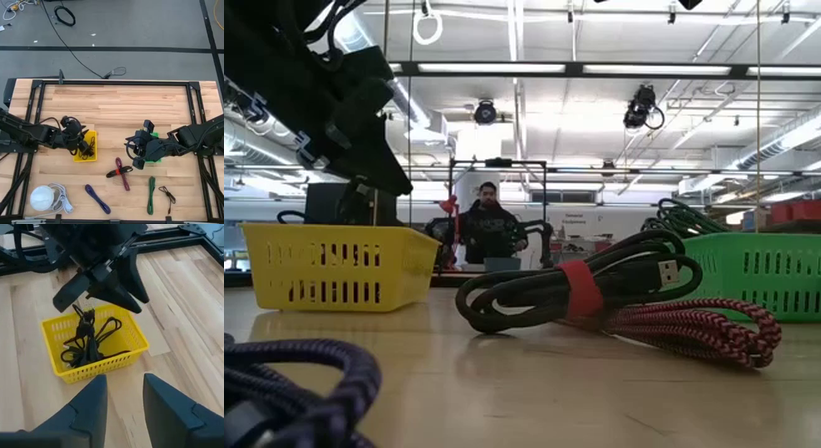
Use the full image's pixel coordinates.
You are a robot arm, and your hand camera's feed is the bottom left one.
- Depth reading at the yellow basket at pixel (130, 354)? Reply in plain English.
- Depth: 36.2 cm.
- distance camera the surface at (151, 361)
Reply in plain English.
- Close to 42.2 cm.
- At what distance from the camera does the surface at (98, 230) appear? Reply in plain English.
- It's 28.0 cm away.
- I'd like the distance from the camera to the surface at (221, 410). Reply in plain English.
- I'd estimate 37.2 cm.
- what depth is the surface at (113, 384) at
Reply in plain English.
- About 38.9 cm.
